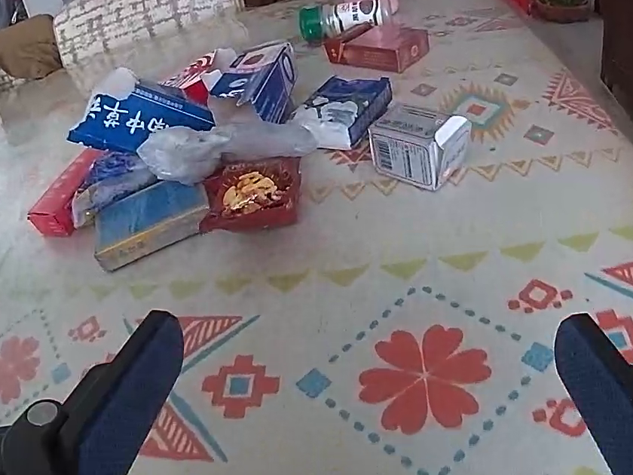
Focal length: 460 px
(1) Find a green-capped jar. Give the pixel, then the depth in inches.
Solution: (347, 16), 19.5 inches
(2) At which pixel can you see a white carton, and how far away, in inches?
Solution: (417, 145), 10.3 inches
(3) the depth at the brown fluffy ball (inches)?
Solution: Not in frame.
